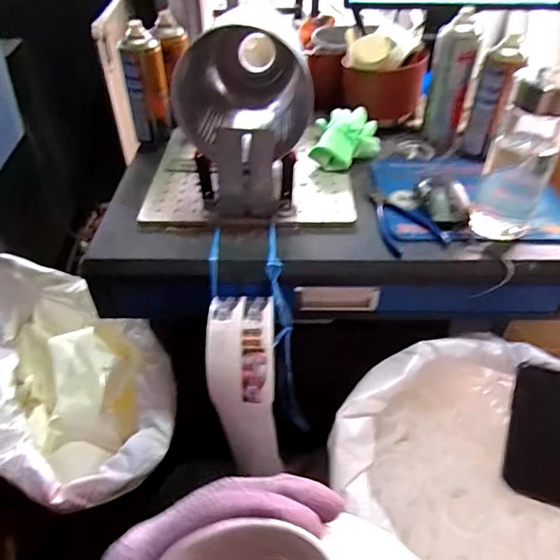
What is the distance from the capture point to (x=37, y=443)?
2.366 feet

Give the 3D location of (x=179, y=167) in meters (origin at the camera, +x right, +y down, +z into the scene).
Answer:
(-0.154, -0.173, 0.708)

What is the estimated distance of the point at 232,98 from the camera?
2.429ft

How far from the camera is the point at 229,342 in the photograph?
50.8 cm

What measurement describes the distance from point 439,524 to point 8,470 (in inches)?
22.66

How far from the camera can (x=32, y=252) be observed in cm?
140.4

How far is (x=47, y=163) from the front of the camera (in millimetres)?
1388

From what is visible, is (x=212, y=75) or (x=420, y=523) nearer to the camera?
(x=420, y=523)

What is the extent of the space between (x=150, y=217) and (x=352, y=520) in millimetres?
485

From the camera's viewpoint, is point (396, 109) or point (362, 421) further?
point (396, 109)

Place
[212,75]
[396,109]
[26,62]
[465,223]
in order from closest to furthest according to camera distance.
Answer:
[465,223]
[212,75]
[396,109]
[26,62]

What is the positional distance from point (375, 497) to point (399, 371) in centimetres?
15.7

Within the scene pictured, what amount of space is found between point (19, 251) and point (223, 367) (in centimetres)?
108.7

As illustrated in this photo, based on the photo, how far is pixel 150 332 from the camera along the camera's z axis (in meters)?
0.799

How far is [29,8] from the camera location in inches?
54.46

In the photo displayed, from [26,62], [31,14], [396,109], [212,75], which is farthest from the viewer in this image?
[31,14]

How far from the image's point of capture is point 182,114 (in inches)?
21.46

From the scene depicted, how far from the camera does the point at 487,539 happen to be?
527 mm

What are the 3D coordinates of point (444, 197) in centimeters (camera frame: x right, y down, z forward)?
(22.1, -11.0, 62.0)

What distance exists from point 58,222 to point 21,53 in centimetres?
50.1

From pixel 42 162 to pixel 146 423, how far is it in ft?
3.288

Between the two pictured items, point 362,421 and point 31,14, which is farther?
point 31,14

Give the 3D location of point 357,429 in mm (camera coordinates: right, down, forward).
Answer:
(98, 188, 580)
